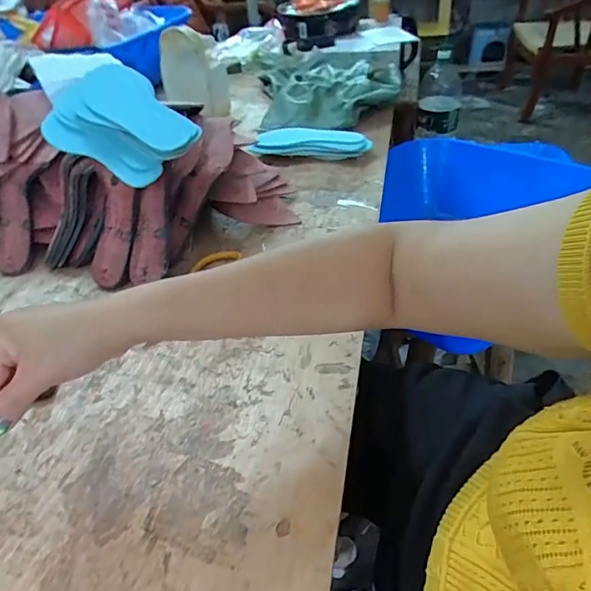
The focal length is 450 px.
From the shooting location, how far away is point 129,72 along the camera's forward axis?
66.8 cm

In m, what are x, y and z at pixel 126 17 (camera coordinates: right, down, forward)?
(-0.451, -0.741, 1.206)

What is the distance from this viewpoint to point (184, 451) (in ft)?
1.46

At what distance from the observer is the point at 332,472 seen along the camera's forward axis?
413mm

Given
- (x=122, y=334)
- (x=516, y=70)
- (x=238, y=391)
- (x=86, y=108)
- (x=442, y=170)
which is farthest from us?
(x=516, y=70)

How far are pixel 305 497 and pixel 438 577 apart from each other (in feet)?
0.39

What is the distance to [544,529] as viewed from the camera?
0.720ft

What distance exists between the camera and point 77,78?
0.67 metres

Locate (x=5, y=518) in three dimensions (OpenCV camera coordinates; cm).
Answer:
(-26.2, 20.1, 40.7)

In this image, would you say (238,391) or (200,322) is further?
(238,391)

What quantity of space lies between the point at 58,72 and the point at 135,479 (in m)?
0.63

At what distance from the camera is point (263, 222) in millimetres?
728

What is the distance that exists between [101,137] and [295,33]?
41.56 inches

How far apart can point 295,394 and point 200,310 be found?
0.596 feet

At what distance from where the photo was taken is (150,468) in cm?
43.2

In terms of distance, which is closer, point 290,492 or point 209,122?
point 290,492

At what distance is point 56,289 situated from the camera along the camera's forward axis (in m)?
0.66

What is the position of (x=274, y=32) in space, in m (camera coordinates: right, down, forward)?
(-0.062, -0.775, 1.333)

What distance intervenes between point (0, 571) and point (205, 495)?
0.17m

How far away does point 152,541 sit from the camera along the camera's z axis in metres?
0.38

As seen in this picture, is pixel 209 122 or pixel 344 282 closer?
pixel 344 282

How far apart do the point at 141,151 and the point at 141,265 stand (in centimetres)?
15.0

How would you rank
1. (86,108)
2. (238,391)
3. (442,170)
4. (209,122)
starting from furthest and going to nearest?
1. (442,170)
2. (209,122)
3. (86,108)
4. (238,391)
